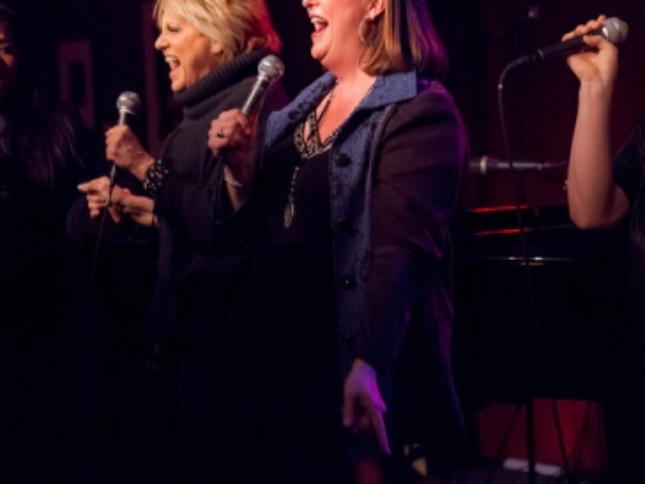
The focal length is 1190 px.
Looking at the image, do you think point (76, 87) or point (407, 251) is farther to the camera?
point (76, 87)

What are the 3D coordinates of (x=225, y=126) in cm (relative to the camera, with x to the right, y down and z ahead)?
(-21, -25, 256)

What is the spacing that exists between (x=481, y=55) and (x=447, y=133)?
3.47m

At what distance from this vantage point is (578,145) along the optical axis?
2.56 m

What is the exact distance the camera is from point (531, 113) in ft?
18.7

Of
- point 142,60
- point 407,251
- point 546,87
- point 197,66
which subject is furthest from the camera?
point 142,60

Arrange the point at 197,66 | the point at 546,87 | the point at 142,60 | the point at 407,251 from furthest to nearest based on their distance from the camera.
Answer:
the point at 142,60
the point at 546,87
the point at 197,66
the point at 407,251

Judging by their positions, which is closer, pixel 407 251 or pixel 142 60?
pixel 407 251

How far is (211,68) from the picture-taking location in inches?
129

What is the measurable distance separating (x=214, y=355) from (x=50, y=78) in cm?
505

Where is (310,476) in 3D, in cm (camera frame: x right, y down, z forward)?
(-3, 48, 246)

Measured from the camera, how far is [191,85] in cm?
325

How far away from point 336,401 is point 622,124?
3.38 m

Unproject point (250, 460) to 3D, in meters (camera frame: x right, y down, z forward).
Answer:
(-0.15, 0.47, 2.56)

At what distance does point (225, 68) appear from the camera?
10.4ft

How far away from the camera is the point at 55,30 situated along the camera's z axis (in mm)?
7315

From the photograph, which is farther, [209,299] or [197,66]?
[197,66]

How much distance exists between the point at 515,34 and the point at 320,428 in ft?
9.85

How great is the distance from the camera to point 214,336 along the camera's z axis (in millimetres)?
2665

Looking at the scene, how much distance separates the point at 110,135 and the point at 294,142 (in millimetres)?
864

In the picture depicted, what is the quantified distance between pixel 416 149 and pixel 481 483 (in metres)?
3.52

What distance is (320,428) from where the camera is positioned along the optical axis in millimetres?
2435

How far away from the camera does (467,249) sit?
391cm
